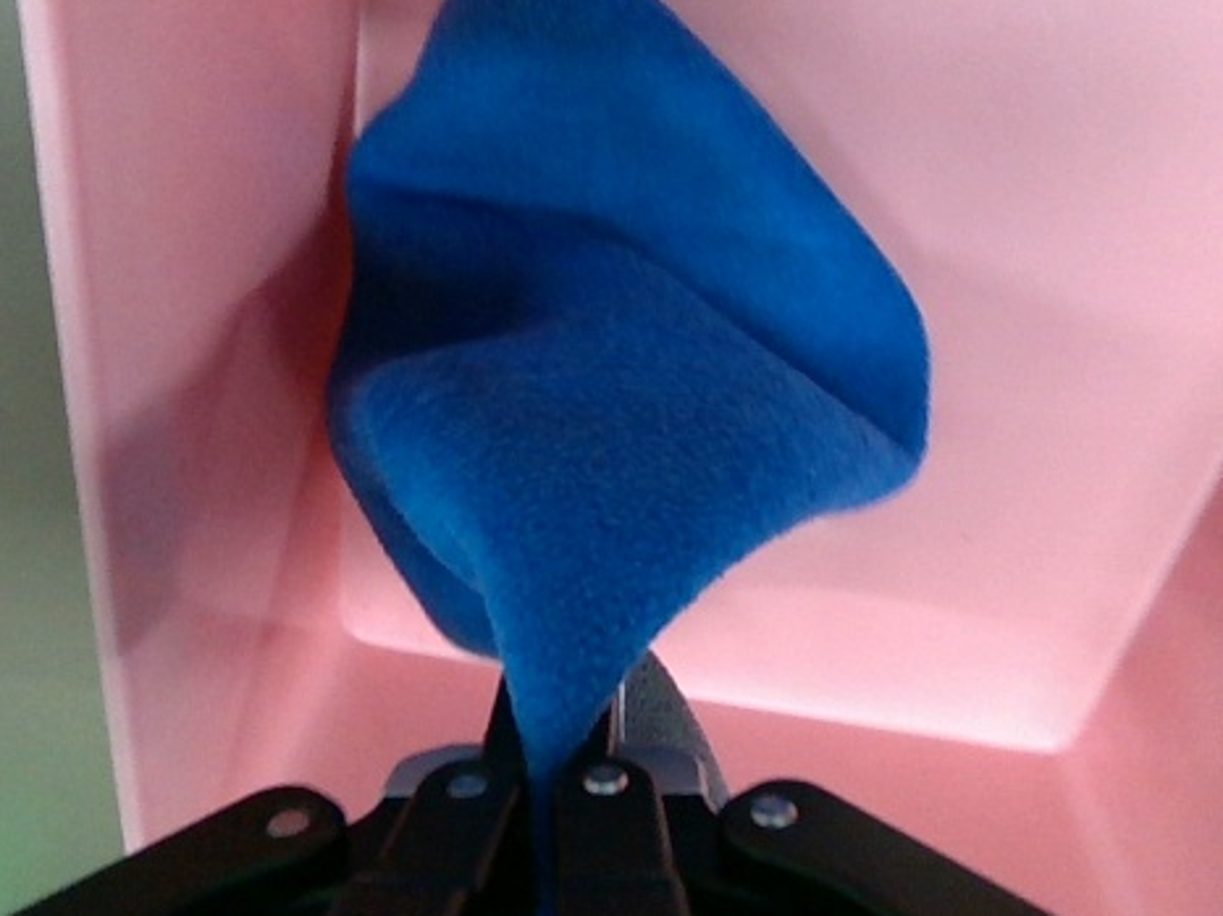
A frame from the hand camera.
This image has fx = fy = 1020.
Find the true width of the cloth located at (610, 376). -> 0.109 m
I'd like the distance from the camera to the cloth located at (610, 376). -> 0.157 m
